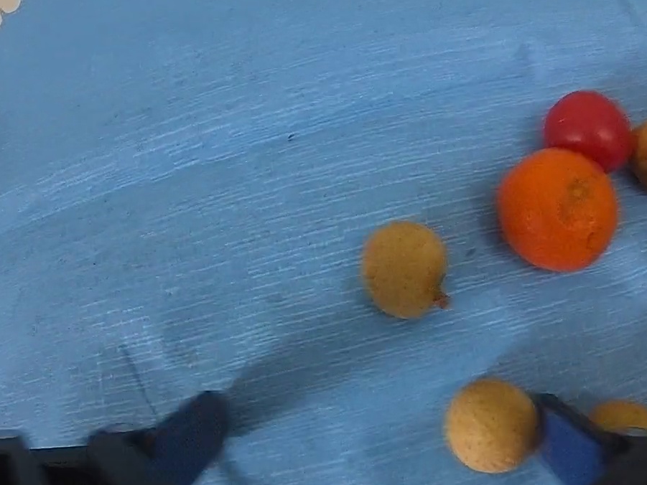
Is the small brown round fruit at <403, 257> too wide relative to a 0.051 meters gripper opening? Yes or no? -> No
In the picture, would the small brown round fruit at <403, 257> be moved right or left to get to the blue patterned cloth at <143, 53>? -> Left
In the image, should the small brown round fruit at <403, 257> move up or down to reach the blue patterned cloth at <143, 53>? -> Up
